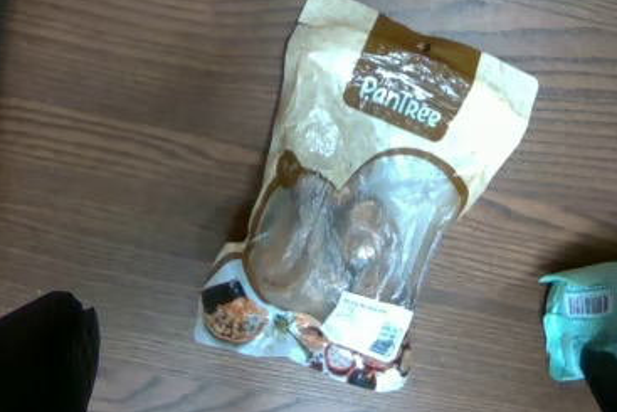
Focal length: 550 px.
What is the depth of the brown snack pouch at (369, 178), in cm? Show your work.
True span ≈ 21.4 cm
Opposite edges: (296, 360), (426, 37)
Apparent span = sqrt((426 - 296)^2 + (360 - 37)^2) = 348 px
Distance = focal length * true span / apparent span = 550 * 21.4 / 348 = 33.8 cm
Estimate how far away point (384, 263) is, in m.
0.329
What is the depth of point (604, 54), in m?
0.359
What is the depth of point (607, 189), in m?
0.368
